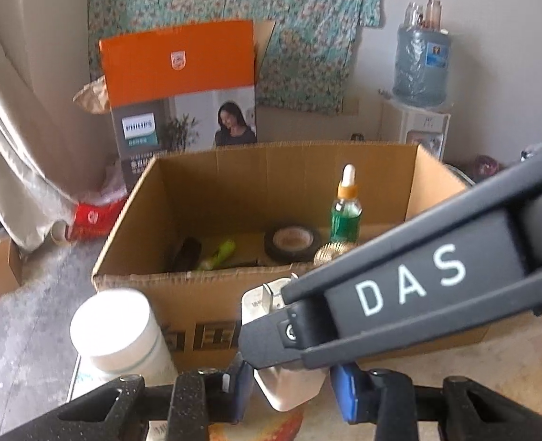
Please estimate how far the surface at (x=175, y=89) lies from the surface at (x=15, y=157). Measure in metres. Just about 0.651 m.
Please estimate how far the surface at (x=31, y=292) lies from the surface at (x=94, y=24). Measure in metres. Just about 1.248 m.
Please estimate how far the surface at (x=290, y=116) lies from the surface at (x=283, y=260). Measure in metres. Just about 1.446 m.
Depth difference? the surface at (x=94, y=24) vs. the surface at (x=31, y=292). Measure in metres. Around 0.342 m deeper.
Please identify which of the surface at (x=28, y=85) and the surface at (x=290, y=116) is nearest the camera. Looks like the surface at (x=28, y=85).
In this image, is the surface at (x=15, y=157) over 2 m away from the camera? No.
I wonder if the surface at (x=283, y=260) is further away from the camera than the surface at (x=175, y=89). No.
